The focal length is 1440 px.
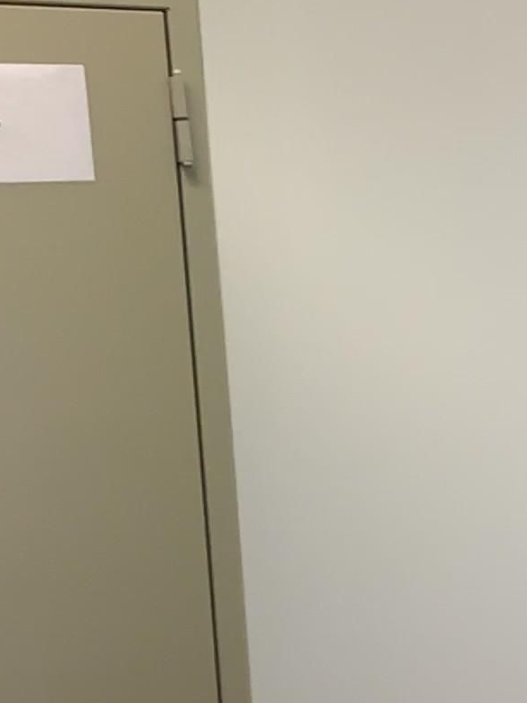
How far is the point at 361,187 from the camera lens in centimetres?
207

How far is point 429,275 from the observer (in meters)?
2.13

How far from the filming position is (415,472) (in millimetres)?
2127

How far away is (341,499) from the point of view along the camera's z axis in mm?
2068

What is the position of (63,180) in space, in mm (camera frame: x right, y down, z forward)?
(-182, -156, 1339)

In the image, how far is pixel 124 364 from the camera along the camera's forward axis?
1.37 meters

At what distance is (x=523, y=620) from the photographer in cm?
223

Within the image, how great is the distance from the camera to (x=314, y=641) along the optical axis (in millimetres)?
2055

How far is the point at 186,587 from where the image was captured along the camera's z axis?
1.41 meters

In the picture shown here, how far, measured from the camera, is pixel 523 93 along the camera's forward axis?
7.23 feet

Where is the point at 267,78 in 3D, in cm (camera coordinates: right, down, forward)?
(1, -38, 200)
